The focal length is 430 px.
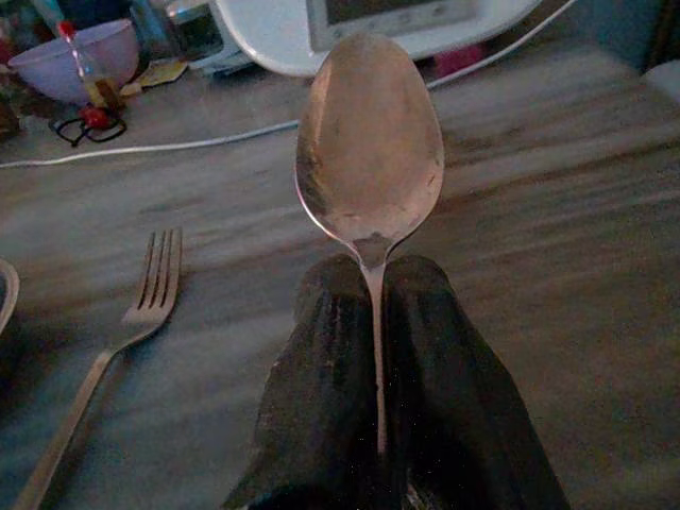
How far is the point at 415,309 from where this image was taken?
0.237 feet

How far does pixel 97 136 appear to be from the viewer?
404 mm

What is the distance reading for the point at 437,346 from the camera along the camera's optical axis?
6.5cm

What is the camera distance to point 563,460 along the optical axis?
10.4 centimetres

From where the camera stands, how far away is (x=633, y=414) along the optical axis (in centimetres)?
10.9

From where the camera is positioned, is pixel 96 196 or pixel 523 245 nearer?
pixel 523 245

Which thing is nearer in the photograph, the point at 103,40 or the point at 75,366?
the point at 75,366

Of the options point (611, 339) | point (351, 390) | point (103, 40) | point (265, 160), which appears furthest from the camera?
point (103, 40)

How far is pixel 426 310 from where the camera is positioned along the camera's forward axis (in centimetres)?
7.1

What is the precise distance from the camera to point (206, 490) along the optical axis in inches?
4.59

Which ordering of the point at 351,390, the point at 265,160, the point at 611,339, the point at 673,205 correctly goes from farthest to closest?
1. the point at 265,160
2. the point at 673,205
3. the point at 611,339
4. the point at 351,390

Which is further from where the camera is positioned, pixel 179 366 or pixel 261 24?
pixel 261 24

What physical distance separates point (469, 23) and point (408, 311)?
0.28m

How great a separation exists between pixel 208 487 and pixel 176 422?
0.03m

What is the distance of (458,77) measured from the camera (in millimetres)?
291

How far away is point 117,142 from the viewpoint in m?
0.38

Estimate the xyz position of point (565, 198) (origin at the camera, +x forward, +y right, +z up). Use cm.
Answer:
(17.5, 9.3, 2.1)

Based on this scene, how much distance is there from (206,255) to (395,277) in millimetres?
140

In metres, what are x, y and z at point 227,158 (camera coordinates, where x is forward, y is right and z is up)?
(0.291, -0.076, 0.062)

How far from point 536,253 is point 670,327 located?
0.05 meters

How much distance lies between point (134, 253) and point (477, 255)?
172 millimetres

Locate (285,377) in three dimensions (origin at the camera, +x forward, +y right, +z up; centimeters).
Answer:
(6.4, -0.8, -1.9)

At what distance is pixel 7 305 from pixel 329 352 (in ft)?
0.57
